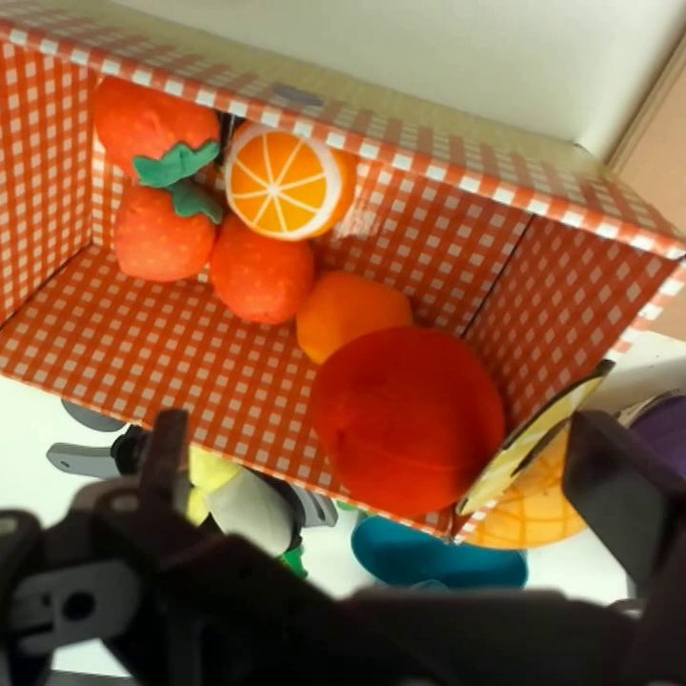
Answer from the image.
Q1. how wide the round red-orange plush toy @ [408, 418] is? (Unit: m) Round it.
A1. 0.07 meters

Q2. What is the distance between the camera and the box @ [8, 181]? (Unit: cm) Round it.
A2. 31 centimeters

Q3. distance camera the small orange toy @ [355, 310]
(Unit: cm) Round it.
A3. 33 centimeters

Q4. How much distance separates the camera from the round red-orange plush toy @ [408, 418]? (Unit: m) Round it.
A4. 0.27 meters

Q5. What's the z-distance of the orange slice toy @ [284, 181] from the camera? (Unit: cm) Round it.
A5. 29 centimeters

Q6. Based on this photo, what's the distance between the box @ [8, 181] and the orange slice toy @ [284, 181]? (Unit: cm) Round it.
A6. 12 centimeters

